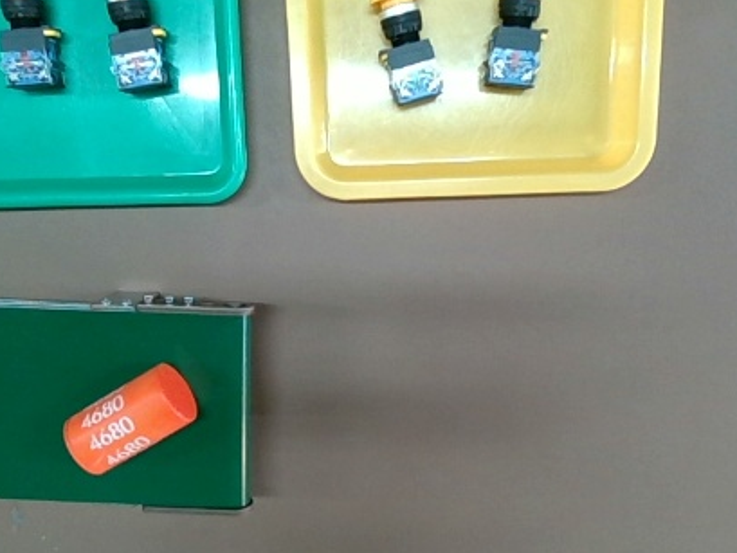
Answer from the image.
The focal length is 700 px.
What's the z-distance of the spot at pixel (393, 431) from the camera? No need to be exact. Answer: Somewhere near 58 centimeters.
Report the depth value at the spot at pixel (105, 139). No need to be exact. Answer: Close to 54 centimeters.
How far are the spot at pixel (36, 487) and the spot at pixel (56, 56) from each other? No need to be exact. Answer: Roughly 32 centimeters.
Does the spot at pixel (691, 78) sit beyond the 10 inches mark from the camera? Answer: yep
